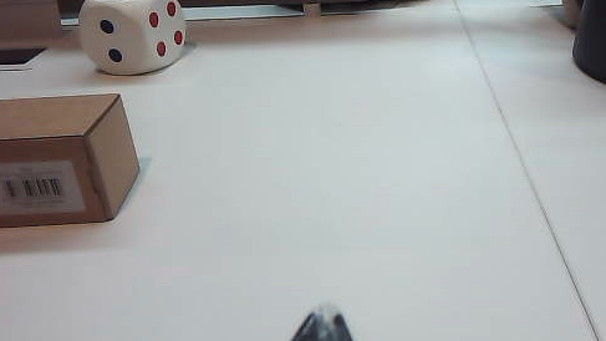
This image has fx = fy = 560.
Q1. If the hand keeps moving straight where it points, how far until the fingertips are level with the box at (x=54, y=158)?
A1. Roughly 0.224 meters.

Q2. distance left right from fingers to the box at (x=54, y=158)?
A2. 0.204 meters to the left.

